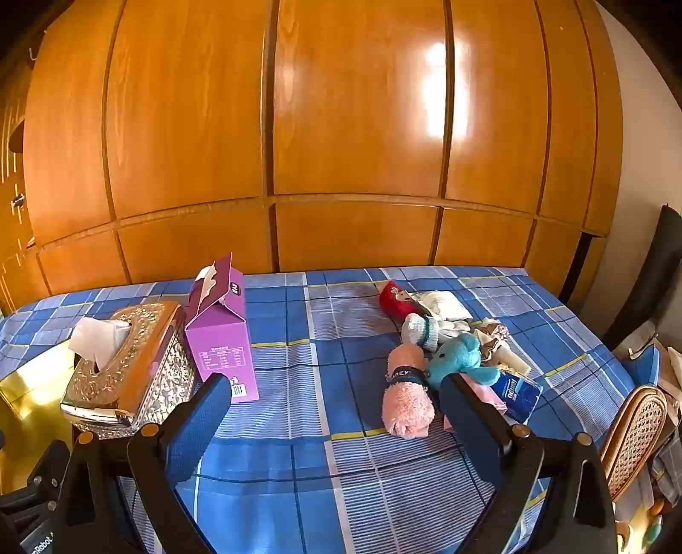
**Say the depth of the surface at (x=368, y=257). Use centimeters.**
60.4 centimeters from the camera.

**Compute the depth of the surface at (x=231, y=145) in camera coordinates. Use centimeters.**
I'd estimate 41.8 centimeters.

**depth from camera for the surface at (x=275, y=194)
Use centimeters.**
48.9 centimeters from the camera.

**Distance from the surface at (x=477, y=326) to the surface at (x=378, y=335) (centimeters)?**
I'd say 18.8 centimeters.

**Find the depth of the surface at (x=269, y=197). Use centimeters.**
Its depth is about 49.2 centimeters.

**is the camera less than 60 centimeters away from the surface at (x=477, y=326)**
Yes.

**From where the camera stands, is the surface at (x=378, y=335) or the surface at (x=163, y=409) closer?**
Going with the surface at (x=163, y=409).

